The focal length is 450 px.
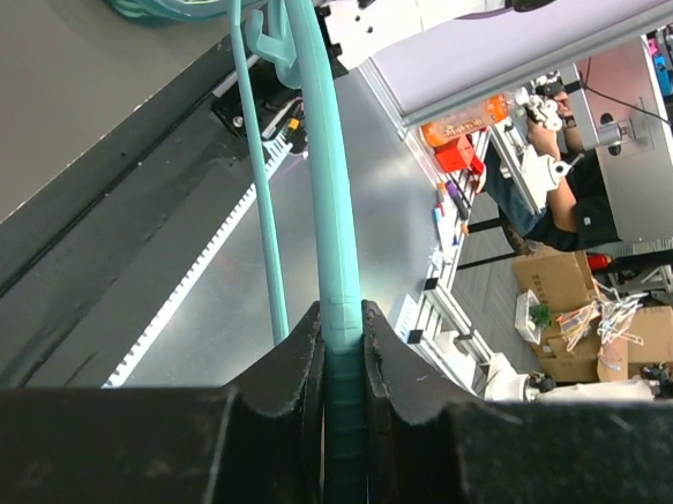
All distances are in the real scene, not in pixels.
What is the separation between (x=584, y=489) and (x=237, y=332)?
527 mm

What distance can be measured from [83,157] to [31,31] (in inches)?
4.84

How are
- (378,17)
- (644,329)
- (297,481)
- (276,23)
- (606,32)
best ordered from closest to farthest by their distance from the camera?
(297,481)
(276,23)
(378,17)
(606,32)
(644,329)

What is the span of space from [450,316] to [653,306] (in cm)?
344.6

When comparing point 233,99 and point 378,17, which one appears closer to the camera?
point 378,17

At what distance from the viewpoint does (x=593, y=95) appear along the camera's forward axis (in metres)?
0.870

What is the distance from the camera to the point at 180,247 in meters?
0.496

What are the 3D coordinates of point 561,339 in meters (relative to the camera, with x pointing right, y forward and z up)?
(1.734, 3.431, -0.676)

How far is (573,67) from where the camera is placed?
33.19 inches

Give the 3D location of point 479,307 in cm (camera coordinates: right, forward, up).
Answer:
(92.6, 290.2, -35.8)

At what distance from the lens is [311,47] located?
0.133 meters

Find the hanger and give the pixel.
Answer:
(334, 204)

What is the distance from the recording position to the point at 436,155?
100.4 centimetres

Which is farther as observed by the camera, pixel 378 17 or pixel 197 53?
pixel 197 53

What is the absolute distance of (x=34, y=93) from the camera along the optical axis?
417mm

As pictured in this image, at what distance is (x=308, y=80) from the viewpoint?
129mm

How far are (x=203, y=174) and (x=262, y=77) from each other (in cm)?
15.6

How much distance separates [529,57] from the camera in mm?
779
